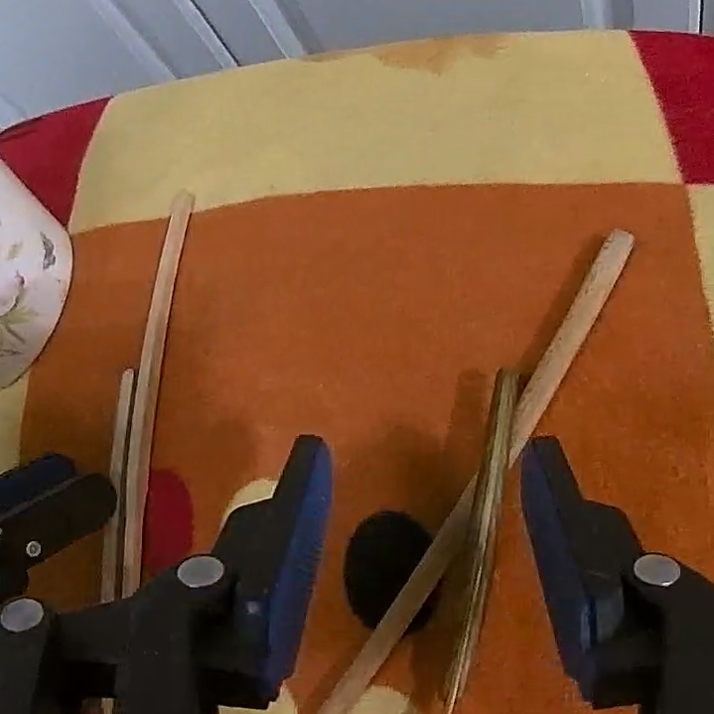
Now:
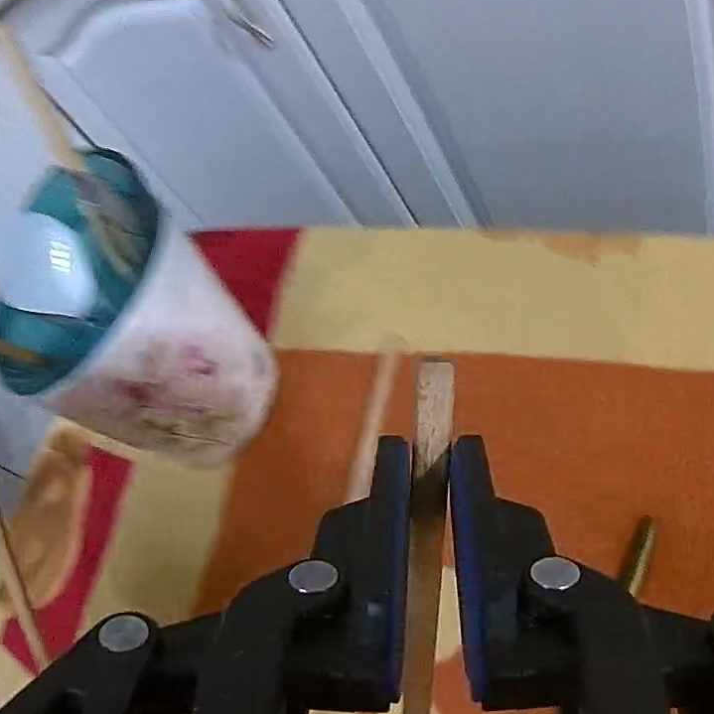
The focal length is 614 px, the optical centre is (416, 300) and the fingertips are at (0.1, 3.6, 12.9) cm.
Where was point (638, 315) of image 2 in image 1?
[507, 124]
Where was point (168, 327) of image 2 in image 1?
out of view
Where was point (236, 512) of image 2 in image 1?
[36, 432]
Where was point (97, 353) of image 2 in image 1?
out of view
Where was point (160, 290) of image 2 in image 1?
out of view
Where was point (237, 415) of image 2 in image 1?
[23, 314]
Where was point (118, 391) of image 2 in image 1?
out of view
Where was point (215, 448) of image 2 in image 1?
[6, 359]
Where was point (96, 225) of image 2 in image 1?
out of view
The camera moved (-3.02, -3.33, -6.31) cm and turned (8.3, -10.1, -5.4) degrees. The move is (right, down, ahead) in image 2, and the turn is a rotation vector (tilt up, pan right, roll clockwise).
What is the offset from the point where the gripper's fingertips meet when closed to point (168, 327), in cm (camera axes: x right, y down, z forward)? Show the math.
Match in image 1: out of view, so can't triangulate
Depth by eye ~ 25.0 cm
Right of the camera ~ -10.7 cm
Down from the camera ~ 1.1 cm
Offset = (right, down, depth) - fingertips = (-10.7, 1.1, 25.0) - (0.1, 3.6, 12.9) = (-10.8, -2.5, 12.1) cm
Between the fingers? no
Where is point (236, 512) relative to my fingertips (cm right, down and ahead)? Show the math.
Match in image 1: (36, 432)
Lens distortion: too large to triangulate
Depth by eye ~ 29.1 cm
Right of the camera ~ -9.2 cm
Down from the camera ~ 10.8 cm
Offset = (right, down, depth) - fingertips = (-9.2, 10.8, 29.1) - (0.1, 3.6, 12.9) = (-9.3, 7.2, 16.2) cm
Between the fingers? no
